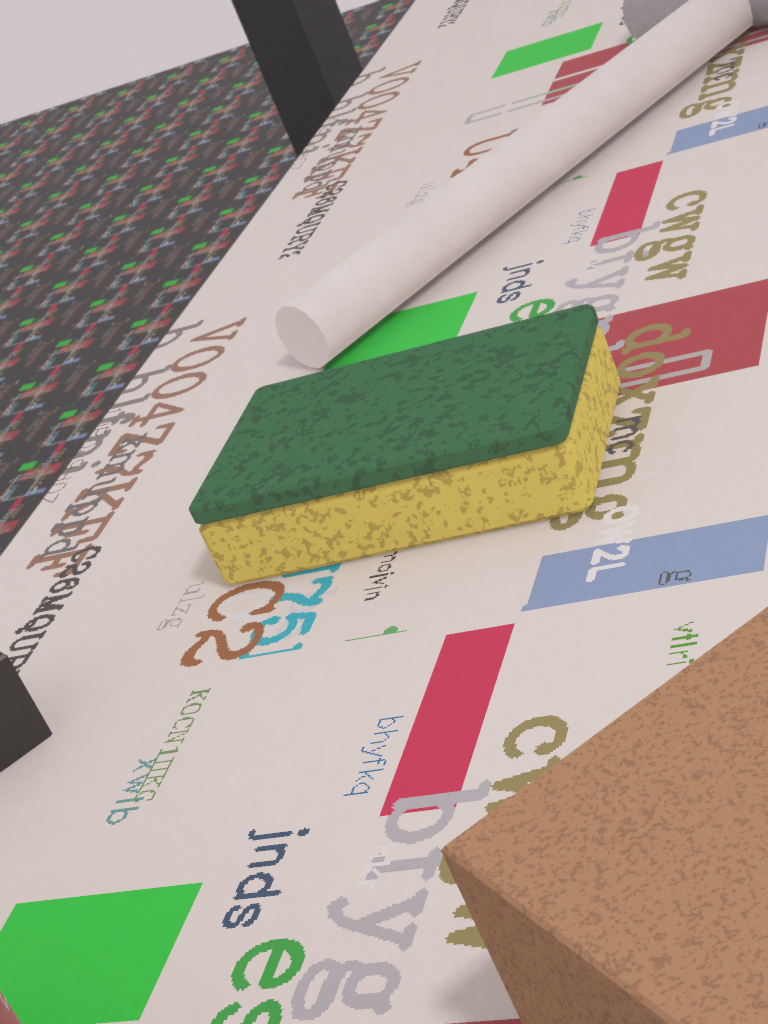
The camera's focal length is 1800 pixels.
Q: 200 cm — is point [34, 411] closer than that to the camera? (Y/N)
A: N
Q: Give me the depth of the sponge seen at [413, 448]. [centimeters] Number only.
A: 47.7
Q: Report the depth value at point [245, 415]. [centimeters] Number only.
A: 53.9
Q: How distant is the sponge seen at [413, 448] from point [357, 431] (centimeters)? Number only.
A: 2.8
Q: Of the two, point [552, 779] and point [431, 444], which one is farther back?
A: point [431, 444]
